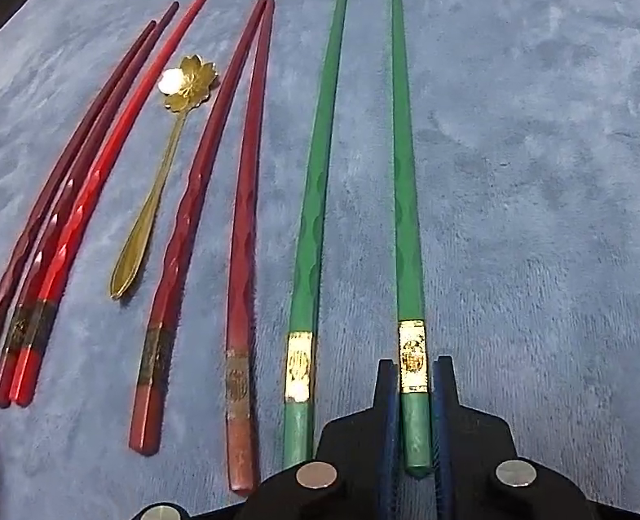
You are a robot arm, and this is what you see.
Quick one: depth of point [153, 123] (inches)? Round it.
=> 9 in.
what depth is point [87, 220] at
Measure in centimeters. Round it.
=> 19 cm.
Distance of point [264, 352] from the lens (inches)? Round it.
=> 6 in.
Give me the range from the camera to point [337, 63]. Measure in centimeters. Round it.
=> 21 cm.
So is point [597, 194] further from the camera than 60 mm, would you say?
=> Yes.
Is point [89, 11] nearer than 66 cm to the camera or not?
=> Yes.
